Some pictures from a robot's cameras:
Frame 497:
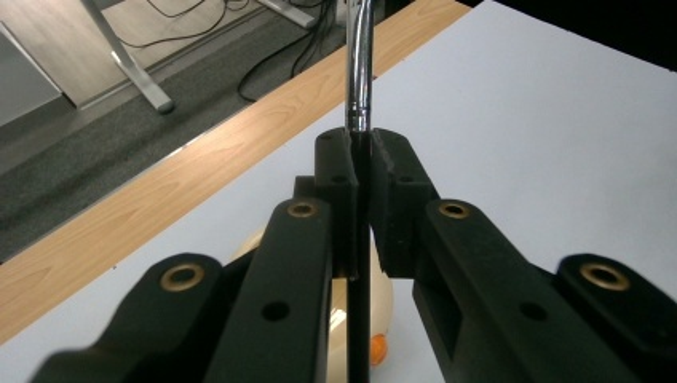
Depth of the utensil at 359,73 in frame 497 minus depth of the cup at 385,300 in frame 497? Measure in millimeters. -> Approximately -73 mm.
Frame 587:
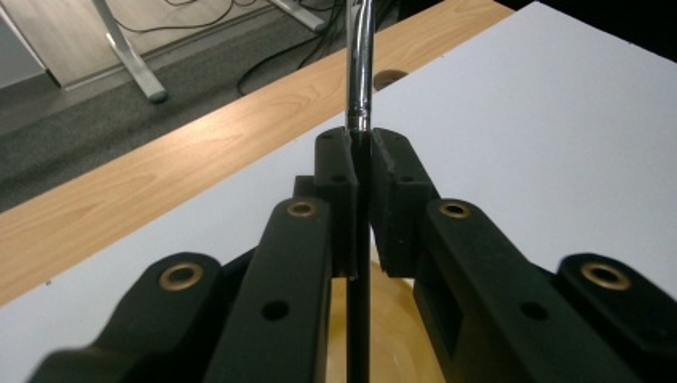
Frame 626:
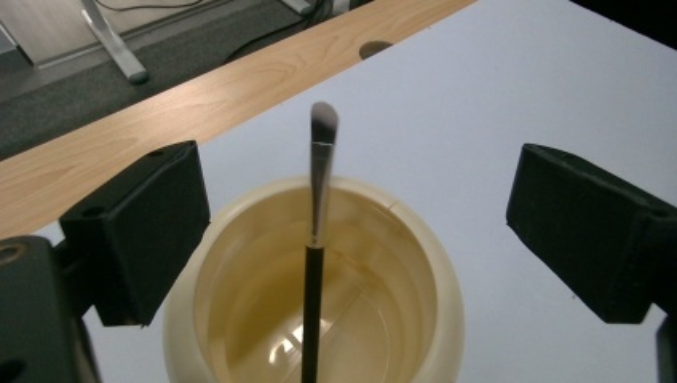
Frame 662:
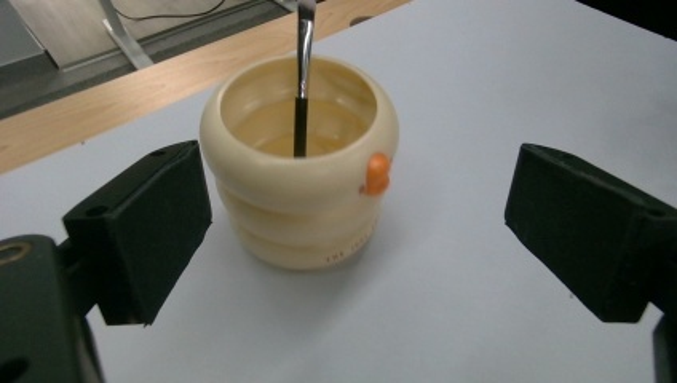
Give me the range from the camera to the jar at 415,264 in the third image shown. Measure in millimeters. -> Approximately 130 mm.
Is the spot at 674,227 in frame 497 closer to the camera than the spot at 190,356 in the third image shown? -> No.
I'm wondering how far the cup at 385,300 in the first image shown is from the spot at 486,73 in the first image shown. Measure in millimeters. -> Approximately 350 mm.
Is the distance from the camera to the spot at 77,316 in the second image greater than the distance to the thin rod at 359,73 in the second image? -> Yes.
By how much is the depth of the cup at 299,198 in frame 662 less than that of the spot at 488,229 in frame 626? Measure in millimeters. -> 87 mm.
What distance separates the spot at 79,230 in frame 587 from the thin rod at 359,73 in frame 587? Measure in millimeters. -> Approximately 273 mm.
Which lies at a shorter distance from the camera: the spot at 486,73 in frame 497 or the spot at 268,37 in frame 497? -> The spot at 486,73 in frame 497.
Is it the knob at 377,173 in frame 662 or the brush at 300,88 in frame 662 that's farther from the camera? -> The brush.
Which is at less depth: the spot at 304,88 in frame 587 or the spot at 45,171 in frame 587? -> The spot at 304,88 in frame 587.
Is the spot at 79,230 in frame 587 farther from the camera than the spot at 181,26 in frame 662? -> No.
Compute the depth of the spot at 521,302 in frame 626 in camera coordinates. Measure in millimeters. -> Approximately 212 mm.
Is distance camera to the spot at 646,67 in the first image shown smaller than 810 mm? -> Yes.
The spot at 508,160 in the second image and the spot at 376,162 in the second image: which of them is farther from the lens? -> The spot at 508,160 in the second image.
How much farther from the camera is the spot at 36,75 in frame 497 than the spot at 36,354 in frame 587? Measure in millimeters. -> 1080 mm.
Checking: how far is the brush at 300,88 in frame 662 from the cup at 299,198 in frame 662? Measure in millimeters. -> Approximately 71 mm.
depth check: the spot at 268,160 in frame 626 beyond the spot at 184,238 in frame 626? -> Yes.
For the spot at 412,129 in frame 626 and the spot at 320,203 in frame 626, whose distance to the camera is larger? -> The spot at 412,129 in frame 626.
